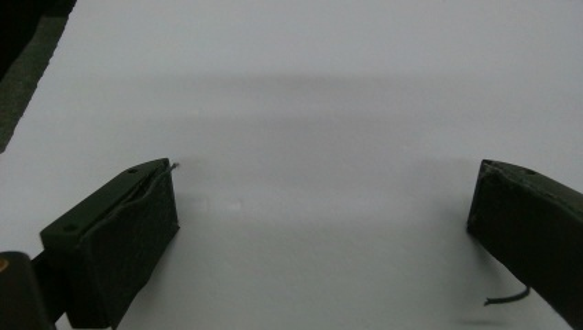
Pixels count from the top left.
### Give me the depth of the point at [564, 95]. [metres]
0.117 m

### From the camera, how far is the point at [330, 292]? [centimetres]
9.0 cm

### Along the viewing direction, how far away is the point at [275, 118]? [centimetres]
11.6 cm

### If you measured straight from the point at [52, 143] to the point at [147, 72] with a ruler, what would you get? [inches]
1.8 in

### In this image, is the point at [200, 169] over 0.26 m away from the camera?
No

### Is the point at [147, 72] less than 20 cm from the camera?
Yes

